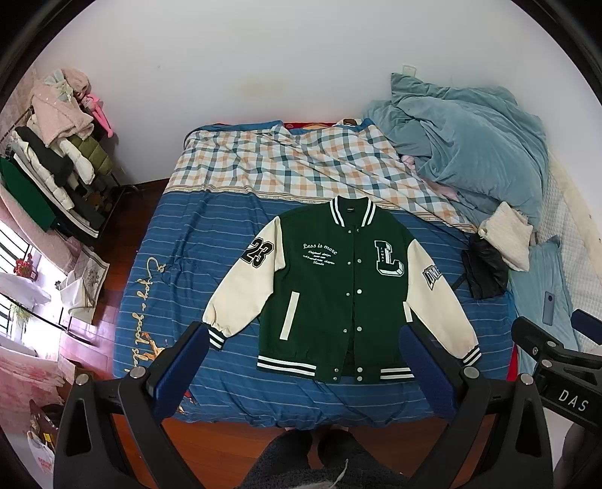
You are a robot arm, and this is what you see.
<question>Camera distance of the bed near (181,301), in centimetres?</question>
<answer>About 55.5 cm.</answer>
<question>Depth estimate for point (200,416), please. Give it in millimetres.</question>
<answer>Close to 416 mm.</answer>
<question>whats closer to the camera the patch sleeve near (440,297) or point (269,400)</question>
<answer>Going with point (269,400).</answer>
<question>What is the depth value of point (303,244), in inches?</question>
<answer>Depth: 25.0 in.</answer>
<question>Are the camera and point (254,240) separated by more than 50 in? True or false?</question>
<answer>False</answer>
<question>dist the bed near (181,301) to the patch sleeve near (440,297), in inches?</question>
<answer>My estimate is 27.3 in.</answer>
